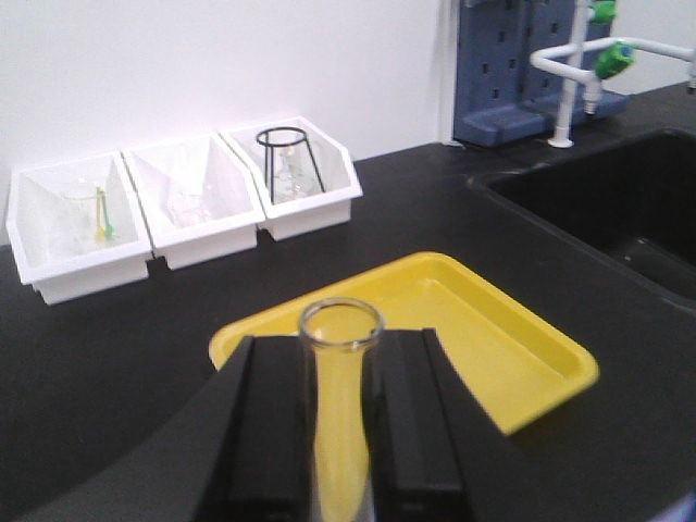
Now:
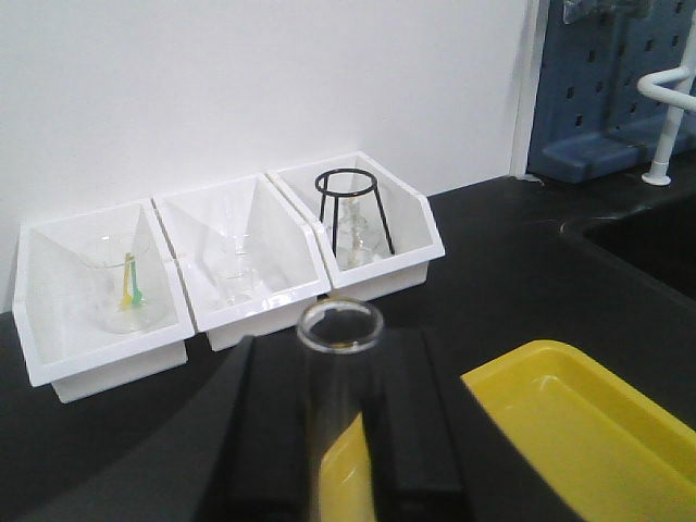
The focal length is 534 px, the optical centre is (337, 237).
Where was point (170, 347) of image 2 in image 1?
[132, 261]
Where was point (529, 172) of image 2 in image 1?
[454, 139]
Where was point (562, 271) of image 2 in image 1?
[462, 210]
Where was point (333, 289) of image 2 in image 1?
[267, 219]
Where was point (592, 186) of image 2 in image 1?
[504, 148]
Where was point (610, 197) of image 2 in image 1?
[517, 157]
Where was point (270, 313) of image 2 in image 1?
[216, 237]
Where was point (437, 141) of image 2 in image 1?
[370, 110]
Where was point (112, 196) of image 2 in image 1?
[88, 149]
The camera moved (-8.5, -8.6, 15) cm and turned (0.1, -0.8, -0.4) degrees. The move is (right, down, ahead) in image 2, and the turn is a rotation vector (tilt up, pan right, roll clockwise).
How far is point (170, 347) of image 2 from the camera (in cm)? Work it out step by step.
Match in image 1: (132, 261)
Lens distortion: small
Without the rotation = (132, 261) rotated by (-0.1, 0.8, 0.4) degrees = (140, 260)
Shift in y = 260 - 347 = -87 px
Pixels from centre = 260 - 237 = 23 px
Depth = (focal length * move down - pixels from centre * move ahead) / shift = (534 * (-8.6) - 23 * 15) / (-87) = (-4592.4 - 345) / (-87) = -4937.4 / (-87) = 56.8 cm
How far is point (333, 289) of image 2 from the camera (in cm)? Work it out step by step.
Match in image 1: (267, 219)
Lens distortion: small
Without the rotation = (267, 219) rotated by (-0.1, 0.8, 0.4) degrees = (275, 220)
Shift in y = 220 - 289 = -69 px
Pixels from centre = 220 - 237 = -17 px
Depth = (focal length * move down - pixels from centre * move ahead) / shift = (534 * (-8.6) - (-17) * 15) / (-69) = (-4592.4 - (-255)) / (-69) = -4337.4 / (-69) = 62.9 cm
